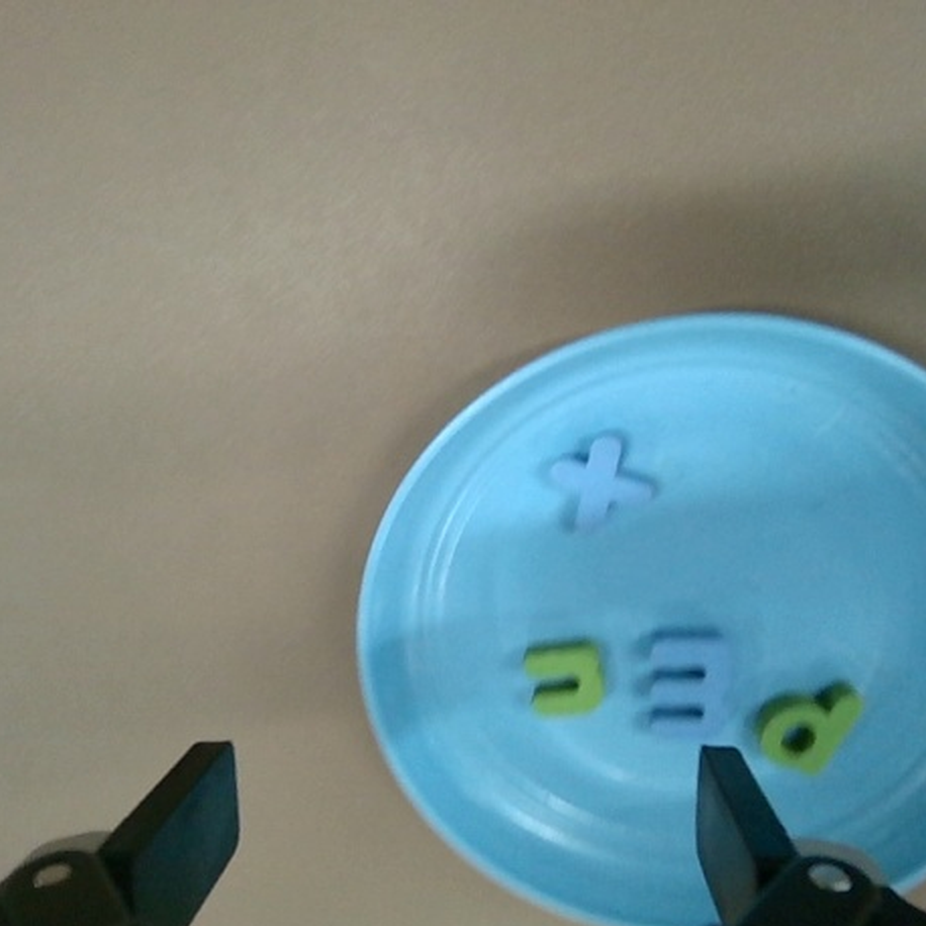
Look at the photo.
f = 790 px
On which side, left or right, of the fingers is the blue plate at pixel x=825, y=514? Answer in a sentence. I'd say right.
How far ahead of your fingertips is the blue cross-shaped letter at pixel x=601, y=486, counting only the way the gripper faces? Round it. Tell me briefly. Something like 7 centimetres.
vertical distance from gripper axis to the blue cross-shaped letter at pixel x=601, y=486 (tool frame)? Round it. Tell me briefly. Looks like 6 centimetres up.
How much more must the gripper move forward for its fingers to be level with the blue plate at pixel x=825, y=514? Round it. Tell me briefly. Something like 7 centimetres.
What lateral correction lines the TCP up with the blue cross-shaped letter at pixel x=601, y=486? Round it. Tell me briefly. Something like 4 centimetres to the right.
image from the wrist: is it up or down to get on the blue plate at pixel x=825, y=514
Tell me briefly. Looks like up.
